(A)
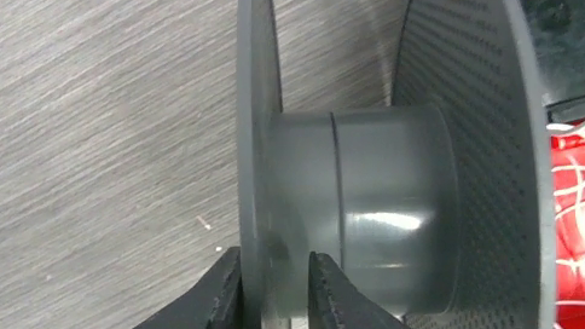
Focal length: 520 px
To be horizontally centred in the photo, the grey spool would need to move left.
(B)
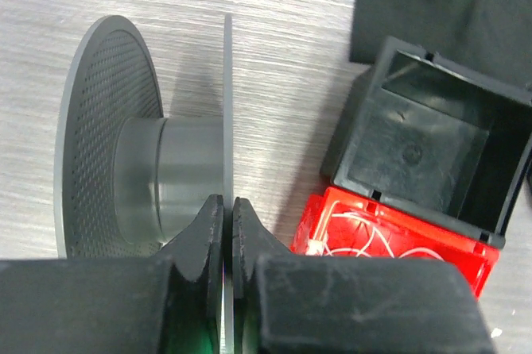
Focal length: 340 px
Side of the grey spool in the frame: left.
